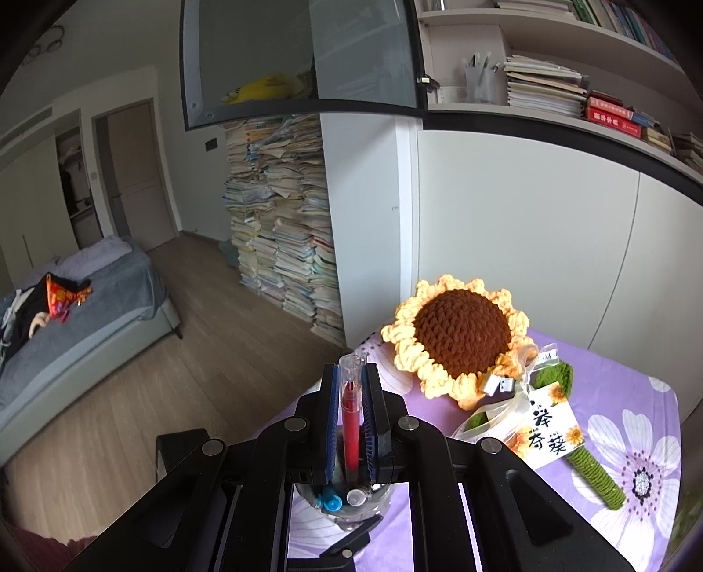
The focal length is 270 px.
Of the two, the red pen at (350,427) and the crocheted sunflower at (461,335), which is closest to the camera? red pen
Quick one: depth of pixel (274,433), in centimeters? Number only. 7.4
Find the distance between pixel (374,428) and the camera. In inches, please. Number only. 3.0
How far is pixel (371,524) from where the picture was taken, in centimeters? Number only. 15.2
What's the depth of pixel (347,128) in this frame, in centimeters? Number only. 57.4
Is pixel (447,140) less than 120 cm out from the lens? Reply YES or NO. YES
